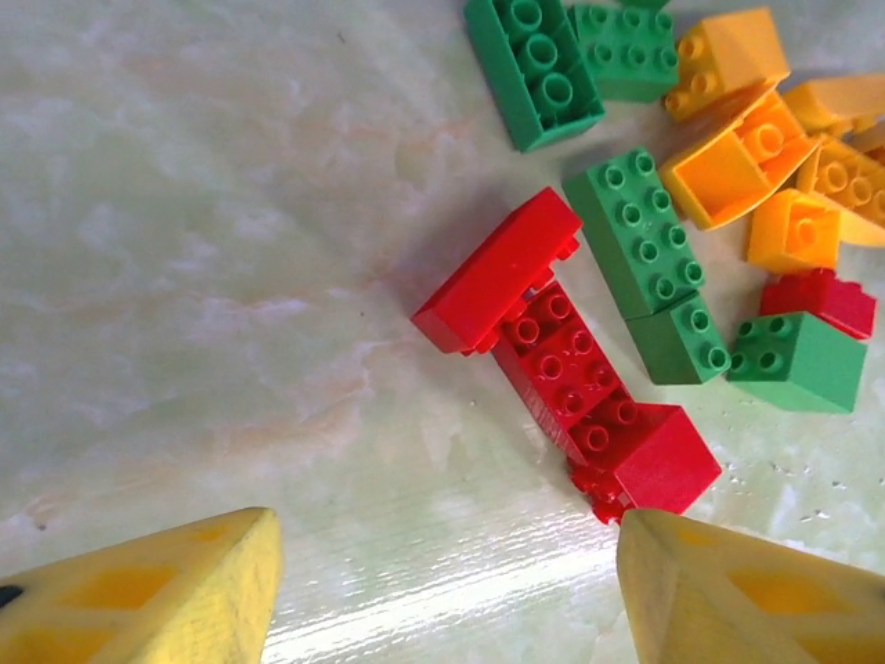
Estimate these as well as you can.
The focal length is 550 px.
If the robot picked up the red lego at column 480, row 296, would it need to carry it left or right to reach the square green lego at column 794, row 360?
right

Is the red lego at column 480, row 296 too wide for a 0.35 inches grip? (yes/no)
yes

